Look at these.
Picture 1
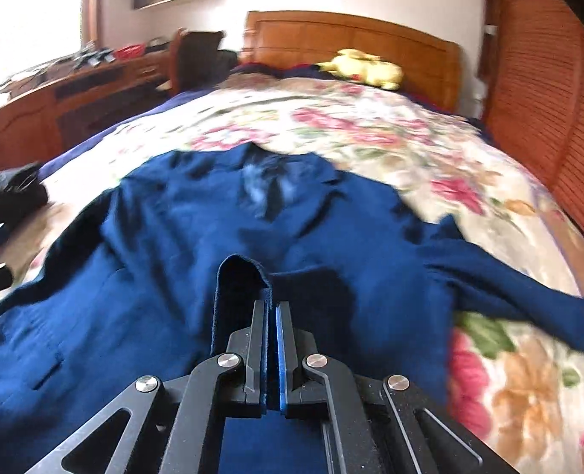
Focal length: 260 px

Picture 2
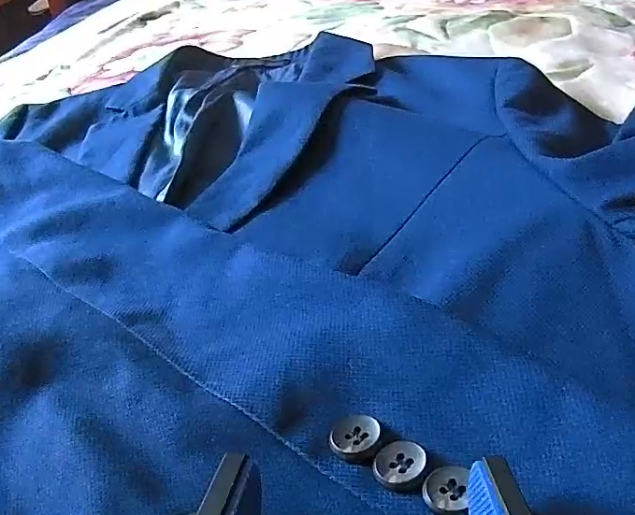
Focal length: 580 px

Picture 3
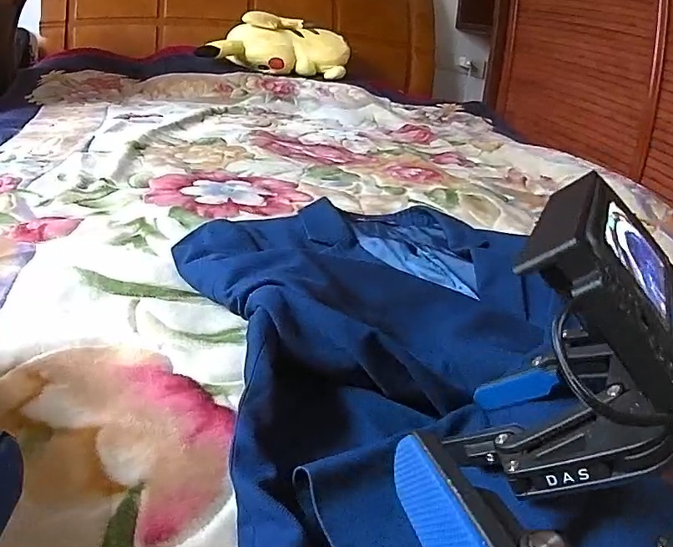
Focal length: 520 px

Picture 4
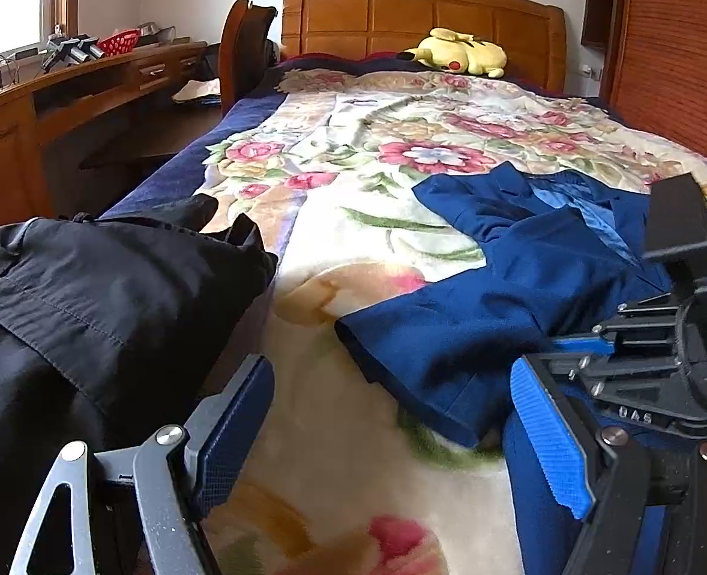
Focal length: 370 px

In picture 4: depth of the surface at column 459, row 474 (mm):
178
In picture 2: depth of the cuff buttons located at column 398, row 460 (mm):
126
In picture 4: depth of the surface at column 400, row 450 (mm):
192
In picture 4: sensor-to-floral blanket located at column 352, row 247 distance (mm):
360
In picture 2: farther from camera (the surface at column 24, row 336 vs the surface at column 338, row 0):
surface at column 338, row 0
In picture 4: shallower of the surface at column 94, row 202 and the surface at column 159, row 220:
surface at column 159, row 220
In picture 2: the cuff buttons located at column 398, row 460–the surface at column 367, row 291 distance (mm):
58
